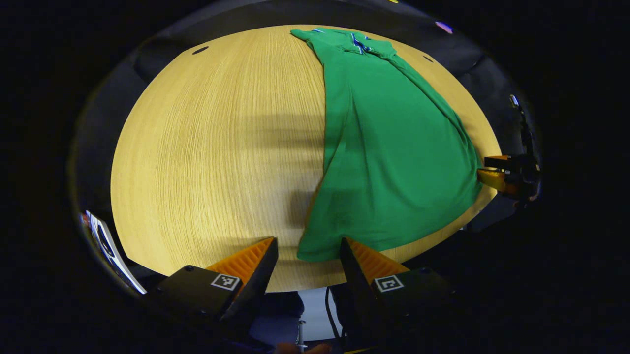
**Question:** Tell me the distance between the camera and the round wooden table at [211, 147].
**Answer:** In this image, the depth of the round wooden table at [211, 147] is roughly 13.5 cm.

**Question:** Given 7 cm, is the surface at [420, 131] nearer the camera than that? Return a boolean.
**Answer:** false

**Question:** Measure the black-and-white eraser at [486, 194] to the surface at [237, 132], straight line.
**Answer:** I can't see the black-and-white eraser here.

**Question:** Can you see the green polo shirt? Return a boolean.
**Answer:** true

